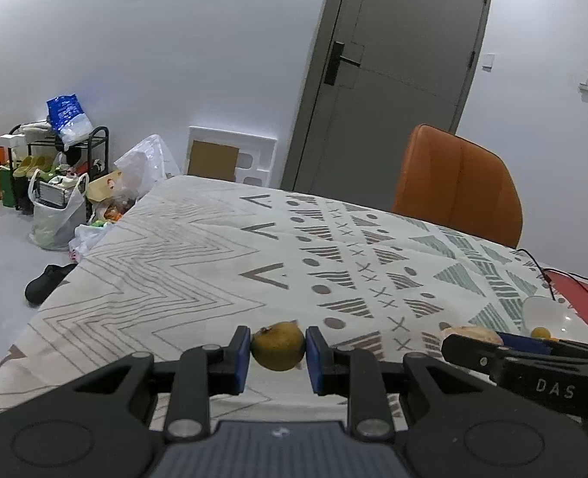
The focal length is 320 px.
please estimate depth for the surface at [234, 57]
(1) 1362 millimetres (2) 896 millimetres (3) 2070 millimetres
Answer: (1)
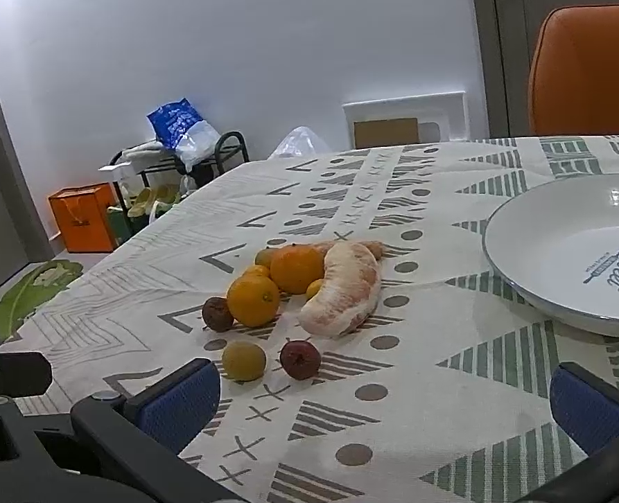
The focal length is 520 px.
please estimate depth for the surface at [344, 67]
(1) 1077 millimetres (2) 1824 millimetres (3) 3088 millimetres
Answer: (2)
